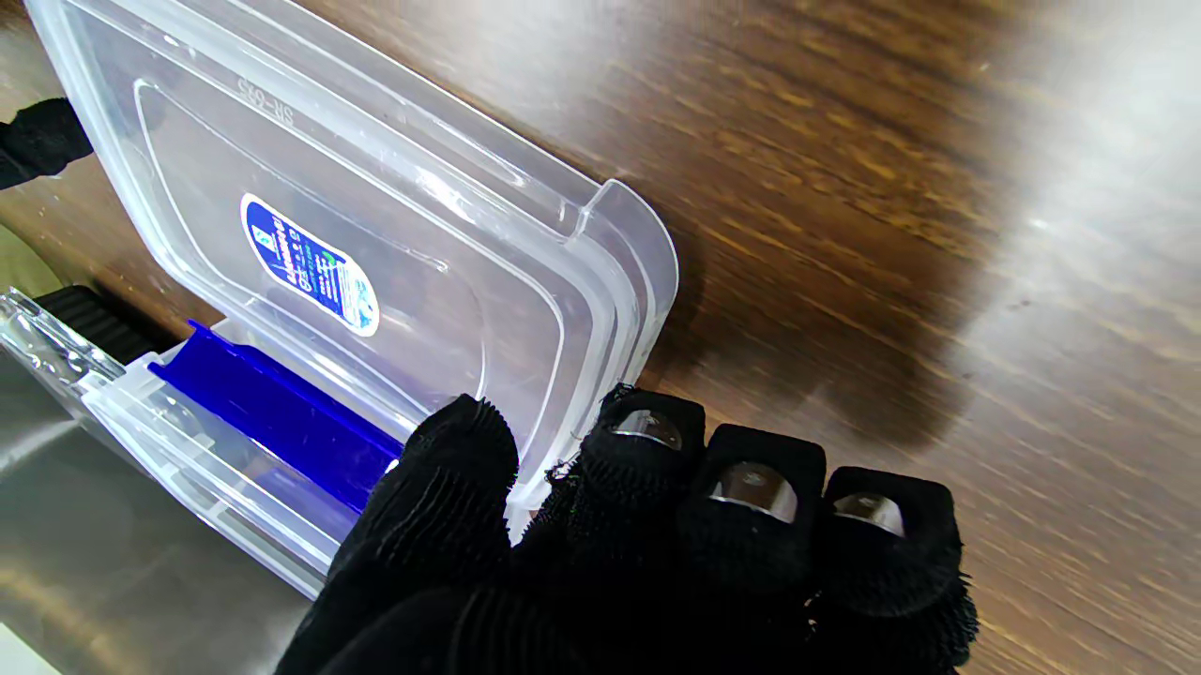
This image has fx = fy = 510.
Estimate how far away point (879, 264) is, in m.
0.092
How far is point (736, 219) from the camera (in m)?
0.099
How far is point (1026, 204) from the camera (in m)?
0.076
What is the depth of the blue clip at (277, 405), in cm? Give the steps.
Real span ≈ 2.9 cm
Edge pixels: (254, 439), (298, 376)
Span in pixels = sqrt((298 - 254)^2 + (439 - 376)^2) = 77 px
Distance = focal length * real span / span in pixels = 510 * 2.9 / 77 = 19.2 cm
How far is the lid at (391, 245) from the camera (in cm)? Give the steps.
Real span ≈ 19.8 cm
Edge pixels: (52, 59), (632, 378)
Span in pixels = sqrt((632 - 52)^2 + (378 - 59)^2) = 662 px
Distance = focal length * real span / span in pixels = 510 * 19.8 / 662 = 15.3 cm
